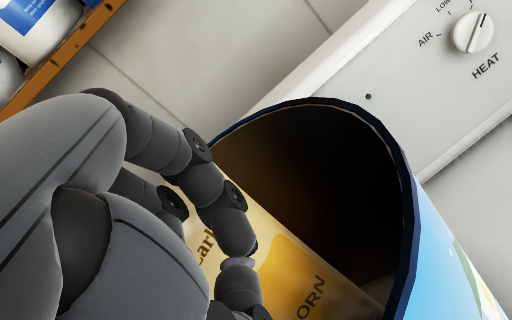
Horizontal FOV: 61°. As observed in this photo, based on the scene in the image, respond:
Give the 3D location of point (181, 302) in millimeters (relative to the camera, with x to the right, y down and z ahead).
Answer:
(-16, 30, 91)

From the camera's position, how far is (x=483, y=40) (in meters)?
0.40

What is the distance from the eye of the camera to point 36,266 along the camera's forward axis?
2.69 inches

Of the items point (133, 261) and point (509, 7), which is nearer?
point (133, 261)

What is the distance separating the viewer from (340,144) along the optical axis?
11.89 inches

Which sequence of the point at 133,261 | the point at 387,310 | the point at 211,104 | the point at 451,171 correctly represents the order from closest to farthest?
1. the point at 133,261
2. the point at 387,310
3. the point at 451,171
4. the point at 211,104

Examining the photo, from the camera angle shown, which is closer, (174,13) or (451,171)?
(451,171)

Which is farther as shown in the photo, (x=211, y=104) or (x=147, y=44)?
(x=211, y=104)

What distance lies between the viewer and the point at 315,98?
278 mm

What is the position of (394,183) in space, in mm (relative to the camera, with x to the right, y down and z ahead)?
(94, 16, 295)

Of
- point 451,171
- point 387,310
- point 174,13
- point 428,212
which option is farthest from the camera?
point 174,13

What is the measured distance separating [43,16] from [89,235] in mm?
556

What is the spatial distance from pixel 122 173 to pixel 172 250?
70 millimetres

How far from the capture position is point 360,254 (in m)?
0.42

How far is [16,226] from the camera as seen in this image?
0.225 feet

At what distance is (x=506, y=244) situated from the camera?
14.99 inches

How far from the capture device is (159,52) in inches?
29.67

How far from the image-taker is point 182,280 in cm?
9.2

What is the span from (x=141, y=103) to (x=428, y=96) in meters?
0.53

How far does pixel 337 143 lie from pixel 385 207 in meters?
0.08

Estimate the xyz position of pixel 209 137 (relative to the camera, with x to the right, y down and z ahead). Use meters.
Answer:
(-0.093, -0.045, 0.862)

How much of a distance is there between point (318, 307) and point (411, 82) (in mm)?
258

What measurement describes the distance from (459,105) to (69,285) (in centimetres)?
44.1
